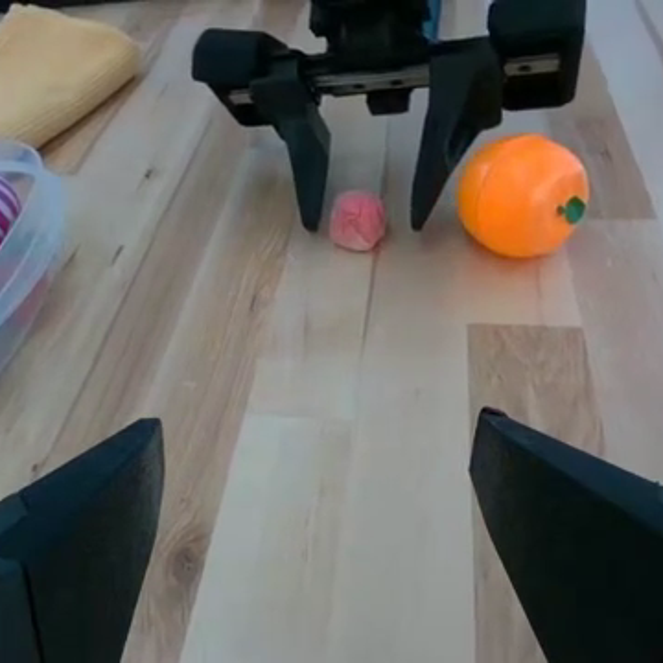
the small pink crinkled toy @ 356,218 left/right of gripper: right
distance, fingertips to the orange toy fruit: 20.4 cm
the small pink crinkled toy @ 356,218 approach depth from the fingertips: 20.4 cm
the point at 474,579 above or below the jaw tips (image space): below
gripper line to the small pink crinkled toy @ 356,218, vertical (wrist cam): up: 1.0 cm
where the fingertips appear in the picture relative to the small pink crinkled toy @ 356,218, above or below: below
